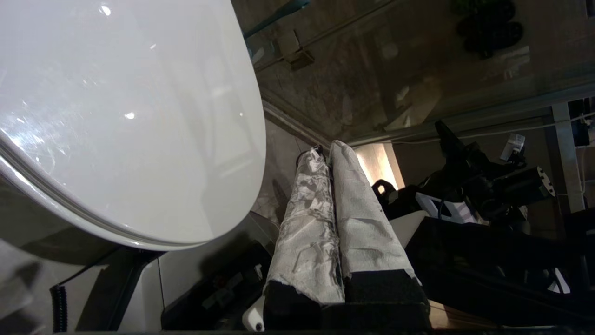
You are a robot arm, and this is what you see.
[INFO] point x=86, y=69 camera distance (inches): 13.7
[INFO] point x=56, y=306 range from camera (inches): 23.6
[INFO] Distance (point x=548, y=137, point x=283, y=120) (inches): 37.4
